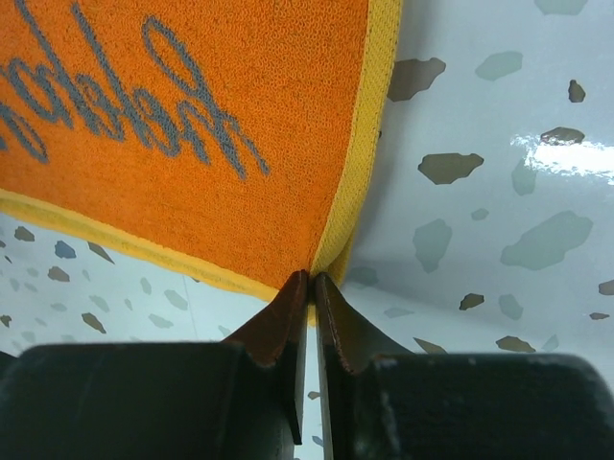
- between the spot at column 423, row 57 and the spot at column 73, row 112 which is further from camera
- the spot at column 73, row 112
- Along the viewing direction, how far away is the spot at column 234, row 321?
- 19.7cm
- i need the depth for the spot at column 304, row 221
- 14.4cm
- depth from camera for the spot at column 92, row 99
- 15.0cm
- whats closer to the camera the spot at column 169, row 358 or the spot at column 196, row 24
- the spot at column 169, row 358
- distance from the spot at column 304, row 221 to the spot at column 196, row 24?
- 7.6cm
